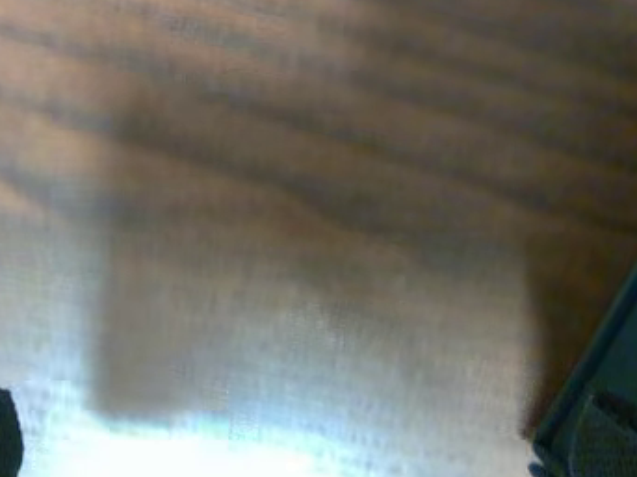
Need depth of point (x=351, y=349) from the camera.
Point (x=351, y=349) sits about 14.2 cm away.
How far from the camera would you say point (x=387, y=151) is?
Around 14.0 cm.
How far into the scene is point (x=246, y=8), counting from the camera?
I'd estimate 13.6 cm.
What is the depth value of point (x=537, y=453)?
Roughly 14.6 cm from the viewpoint.
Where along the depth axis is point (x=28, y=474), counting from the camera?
14.0 cm or so.
